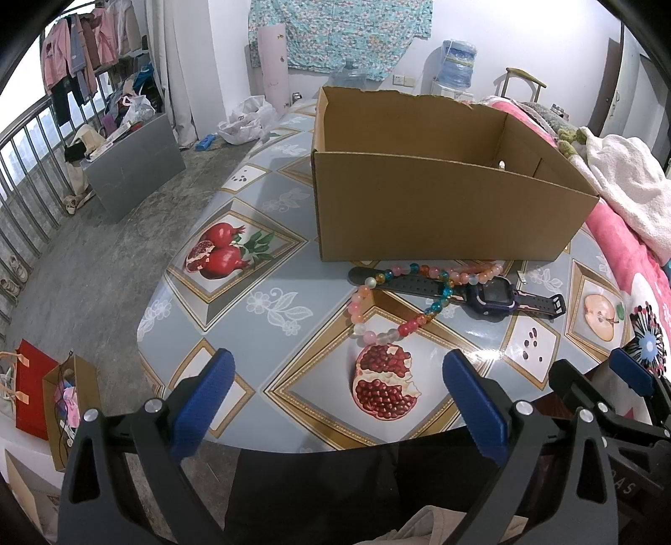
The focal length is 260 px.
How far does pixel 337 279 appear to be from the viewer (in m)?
0.233

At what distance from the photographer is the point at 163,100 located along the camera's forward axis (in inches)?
42.17

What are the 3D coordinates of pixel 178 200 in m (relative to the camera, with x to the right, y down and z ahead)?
(-0.792, -0.417, 1.079)

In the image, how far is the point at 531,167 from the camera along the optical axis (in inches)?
10.08

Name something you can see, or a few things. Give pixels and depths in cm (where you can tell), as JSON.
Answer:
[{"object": "bead necklace", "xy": [377, 327]}, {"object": "purple watch", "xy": [492, 295], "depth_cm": 20.3}, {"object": "open cardboard box", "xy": [440, 218], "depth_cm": 20.1}]

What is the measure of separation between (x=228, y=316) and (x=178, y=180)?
4.627 feet

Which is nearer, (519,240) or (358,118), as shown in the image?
(519,240)

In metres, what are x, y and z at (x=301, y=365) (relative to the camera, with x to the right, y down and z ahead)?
(-0.026, 0.063, 0.190)

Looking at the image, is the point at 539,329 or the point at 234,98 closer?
the point at 539,329

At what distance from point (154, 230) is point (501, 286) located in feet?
4.195

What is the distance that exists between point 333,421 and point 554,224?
11.35 inches

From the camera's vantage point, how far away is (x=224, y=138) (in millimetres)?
1325

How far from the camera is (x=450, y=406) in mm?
169

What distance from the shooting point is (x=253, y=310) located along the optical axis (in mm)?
215

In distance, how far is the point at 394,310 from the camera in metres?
0.214

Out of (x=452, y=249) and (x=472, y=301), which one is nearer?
(x=472, y=301)

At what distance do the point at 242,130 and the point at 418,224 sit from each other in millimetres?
1535

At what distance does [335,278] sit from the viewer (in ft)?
0.764
